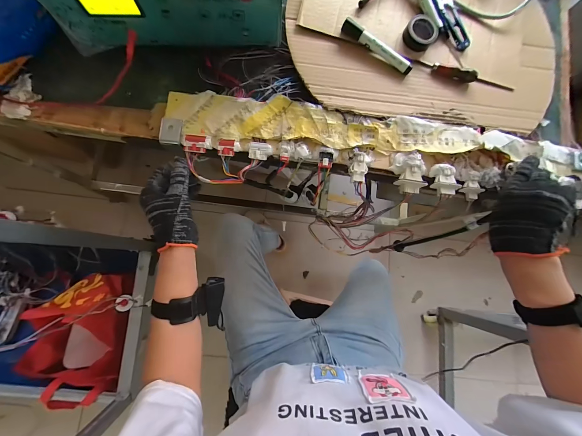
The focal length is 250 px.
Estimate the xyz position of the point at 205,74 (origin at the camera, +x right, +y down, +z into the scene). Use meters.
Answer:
(-0.144, -0.242, 0.422)

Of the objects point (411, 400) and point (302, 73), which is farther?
point (302, 73)

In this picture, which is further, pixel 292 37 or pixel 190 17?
pixel 292 37

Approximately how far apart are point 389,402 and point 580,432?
0.634 feet

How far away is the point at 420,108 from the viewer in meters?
0.410

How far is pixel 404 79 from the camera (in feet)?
1.399

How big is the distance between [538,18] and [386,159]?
396 millimetres

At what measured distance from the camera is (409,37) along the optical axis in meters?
0.430

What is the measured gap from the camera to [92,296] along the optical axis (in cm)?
77.3

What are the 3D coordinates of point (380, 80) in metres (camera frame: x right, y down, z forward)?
(0.149, -0.230, 0.424)

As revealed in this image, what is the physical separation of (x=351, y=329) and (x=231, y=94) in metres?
0.541

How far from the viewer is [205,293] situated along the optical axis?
1.258 feet

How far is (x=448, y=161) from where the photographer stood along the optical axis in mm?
401

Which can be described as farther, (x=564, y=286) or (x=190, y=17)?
(x=190, y=17)

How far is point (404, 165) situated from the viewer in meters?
0.391

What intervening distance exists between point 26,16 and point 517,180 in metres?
0.738

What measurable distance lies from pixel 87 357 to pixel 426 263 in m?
1.234

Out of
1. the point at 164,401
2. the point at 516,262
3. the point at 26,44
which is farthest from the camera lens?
the point at 26,44

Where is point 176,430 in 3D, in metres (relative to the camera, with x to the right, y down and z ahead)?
(-0.121, 0.223, 0.266)

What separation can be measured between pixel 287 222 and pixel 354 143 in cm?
72.0

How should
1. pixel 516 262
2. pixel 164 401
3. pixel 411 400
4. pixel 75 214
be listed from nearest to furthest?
1. pixel 411 400
2. pixel 164 401
3. pixel 516 262
4. pixel 75 214

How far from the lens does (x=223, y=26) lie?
14.87 inches

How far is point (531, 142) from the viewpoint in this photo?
41.2 centimetres
